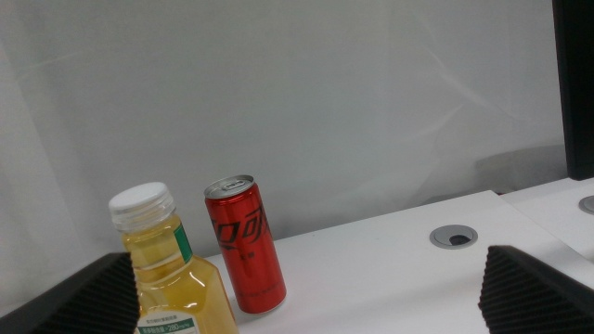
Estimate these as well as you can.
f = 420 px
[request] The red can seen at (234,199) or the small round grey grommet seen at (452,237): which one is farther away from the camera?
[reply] small round grey grommet
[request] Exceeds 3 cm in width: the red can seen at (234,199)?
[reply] Yes
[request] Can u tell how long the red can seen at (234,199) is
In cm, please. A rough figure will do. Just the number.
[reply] 15
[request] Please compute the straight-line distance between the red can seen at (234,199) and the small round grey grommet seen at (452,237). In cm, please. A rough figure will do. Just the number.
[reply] 29
